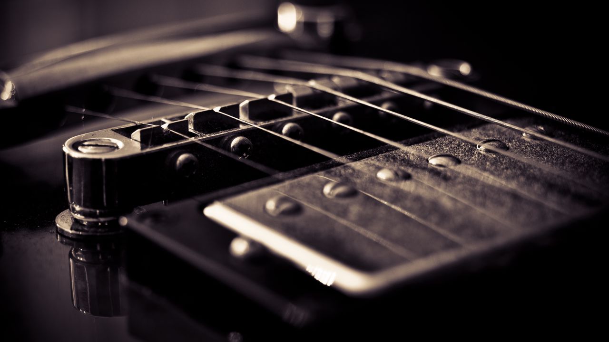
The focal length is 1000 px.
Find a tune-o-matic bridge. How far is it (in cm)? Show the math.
Pixel: (216, 150)
Edges: (70, 186), (432, 86)
Span in pixels = sqrt((432 - 70)^2 + (186 - 86)^2) = 376 px
True span ≈ 7.6 cm
Distance = focal length * true span / span in pixels = 1000 * 7.6 / 376 = 20.2 cm
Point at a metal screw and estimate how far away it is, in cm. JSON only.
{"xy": [98, 145], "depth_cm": 19.7}
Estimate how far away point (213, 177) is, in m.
0.201
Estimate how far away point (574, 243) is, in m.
0.166
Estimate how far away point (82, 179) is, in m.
0.193
